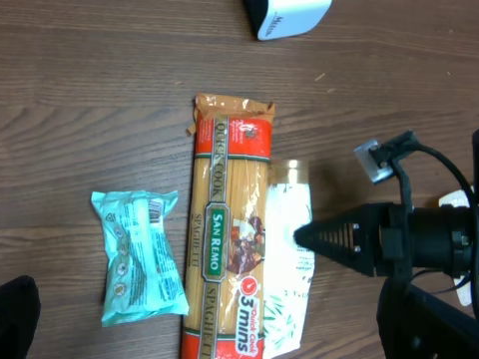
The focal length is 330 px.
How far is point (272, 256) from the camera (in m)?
0.35
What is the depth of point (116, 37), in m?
0.36
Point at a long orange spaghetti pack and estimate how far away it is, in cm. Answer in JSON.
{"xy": [223, 335], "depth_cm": 31.0}
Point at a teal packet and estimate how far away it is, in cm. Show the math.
Location: (145, 288)
Endpoints: (134, 192), (145, 318)
Size in pixels = √((145 − 134)² + (318 − 192)²) = 126 px
Actual size ≈ 12.3 cm
Depth = focal length × actual size / size in pixels = 330 × 12.3 / 126 = 32.2 cm
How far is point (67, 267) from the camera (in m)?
0.32
